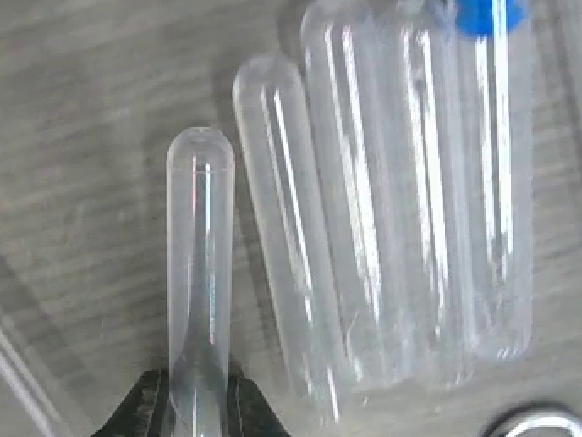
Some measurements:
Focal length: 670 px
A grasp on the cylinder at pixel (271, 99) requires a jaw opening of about 0.013 m.
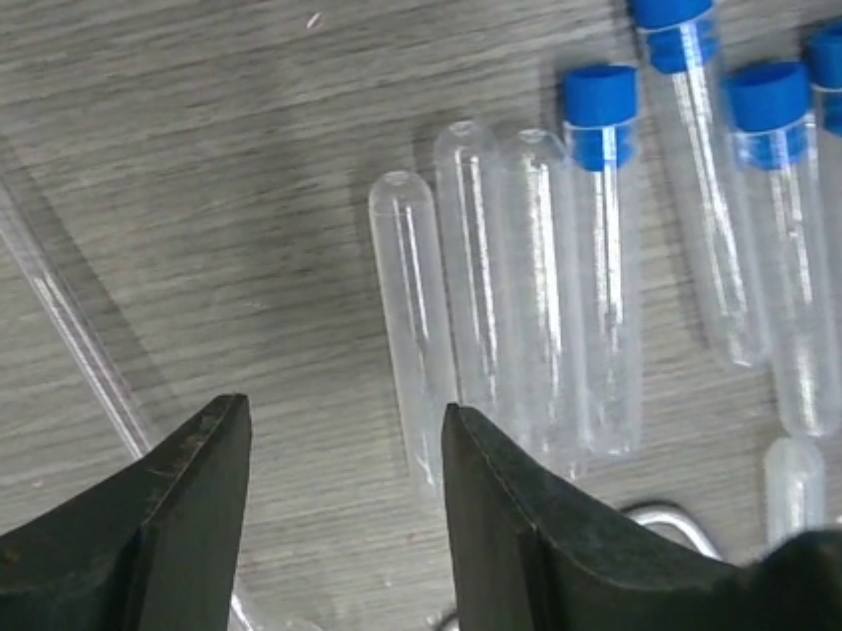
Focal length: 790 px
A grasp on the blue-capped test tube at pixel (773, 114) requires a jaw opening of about 0.014 m.
